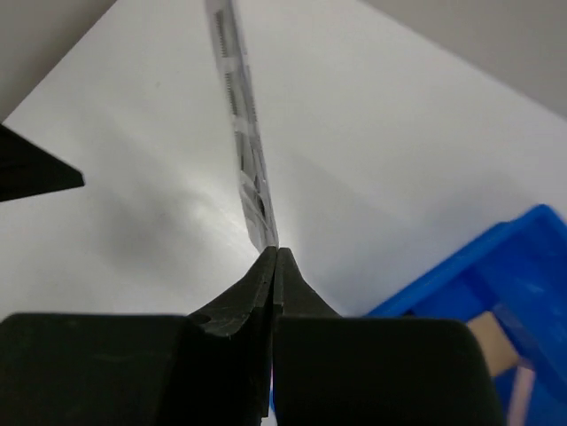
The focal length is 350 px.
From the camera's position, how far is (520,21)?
0.389 m

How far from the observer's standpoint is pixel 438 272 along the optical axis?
370 millimetres

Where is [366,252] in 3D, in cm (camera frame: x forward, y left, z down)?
(43.2, -9.3, 5.2)

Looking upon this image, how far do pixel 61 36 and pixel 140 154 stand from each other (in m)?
0.244

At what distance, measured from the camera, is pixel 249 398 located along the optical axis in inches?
2.65

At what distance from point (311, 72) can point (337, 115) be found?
0.248 ft

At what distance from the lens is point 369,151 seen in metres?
0.457

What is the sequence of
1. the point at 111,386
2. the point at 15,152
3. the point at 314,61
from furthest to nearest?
the point at 314,61
the point at 15,152
the point at 111,386

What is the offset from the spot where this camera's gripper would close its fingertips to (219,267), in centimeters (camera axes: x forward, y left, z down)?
(29.2, 8.6, 5.3)

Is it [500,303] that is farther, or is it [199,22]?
[199,22]

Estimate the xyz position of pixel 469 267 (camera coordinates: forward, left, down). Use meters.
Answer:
(0.417, -0.216, 0.069)

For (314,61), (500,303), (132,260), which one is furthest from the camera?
(314,61)

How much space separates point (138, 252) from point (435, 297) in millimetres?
376

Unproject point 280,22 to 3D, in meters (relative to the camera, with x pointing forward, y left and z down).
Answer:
(0.504, 0.016, -0.274)

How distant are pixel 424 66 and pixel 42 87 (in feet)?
1.832

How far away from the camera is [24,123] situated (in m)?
0.504

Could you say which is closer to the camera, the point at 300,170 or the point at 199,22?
the point at 300,170

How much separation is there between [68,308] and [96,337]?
50.6 cm

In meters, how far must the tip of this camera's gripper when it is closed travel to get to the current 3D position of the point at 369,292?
0.303

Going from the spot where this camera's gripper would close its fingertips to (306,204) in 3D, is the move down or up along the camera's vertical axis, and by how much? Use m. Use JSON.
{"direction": "up", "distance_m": 0.027}

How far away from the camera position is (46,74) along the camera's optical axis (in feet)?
1.776

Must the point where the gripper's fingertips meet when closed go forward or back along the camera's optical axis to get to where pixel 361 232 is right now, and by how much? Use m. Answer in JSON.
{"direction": "forward", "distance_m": 0.288}

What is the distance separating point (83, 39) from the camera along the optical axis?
526mm

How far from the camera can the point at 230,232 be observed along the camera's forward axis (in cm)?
45.0

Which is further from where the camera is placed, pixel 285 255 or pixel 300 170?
pixel 300 170

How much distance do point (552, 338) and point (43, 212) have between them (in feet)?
2.170

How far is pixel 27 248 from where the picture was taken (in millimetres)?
465
